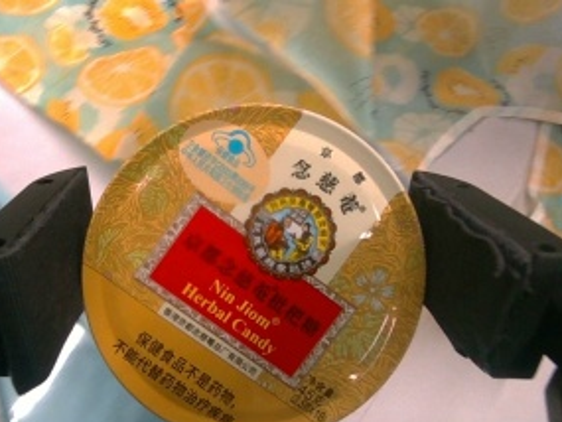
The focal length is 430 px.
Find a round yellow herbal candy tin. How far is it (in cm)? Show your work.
Location: (255, 257)
Opposite edges: (83, 274), (422, 274)
Size in pixels = 422 - 83 = 339 px
Physical size ≈ 6.4 cm
Distance = focal length × physical size / size in pixels = 430 × 6.4 / 339 = 8.1 cm
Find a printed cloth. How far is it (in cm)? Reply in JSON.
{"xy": [409, 68], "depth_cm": 31.3}
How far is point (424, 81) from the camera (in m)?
0.310
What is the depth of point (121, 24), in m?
0.284
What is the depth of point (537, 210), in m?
0.284
